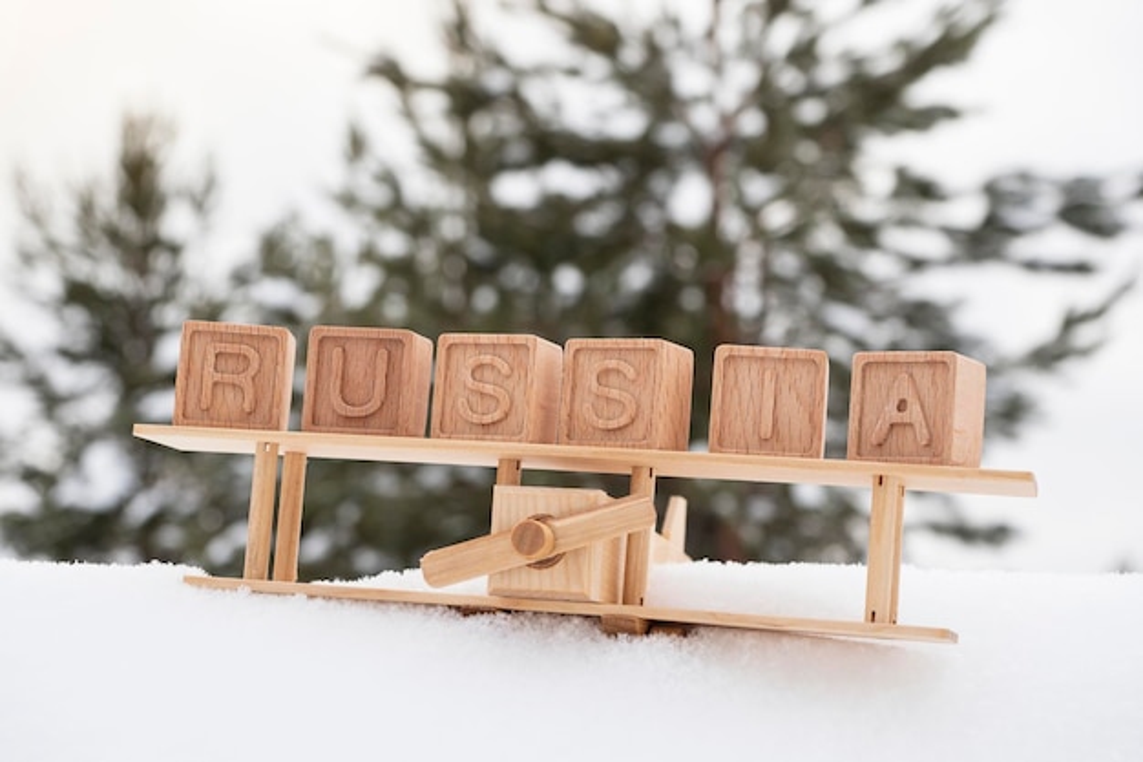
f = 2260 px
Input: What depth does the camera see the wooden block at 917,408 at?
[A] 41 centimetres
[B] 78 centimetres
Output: B
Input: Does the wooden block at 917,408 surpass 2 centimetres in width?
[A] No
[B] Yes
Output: B
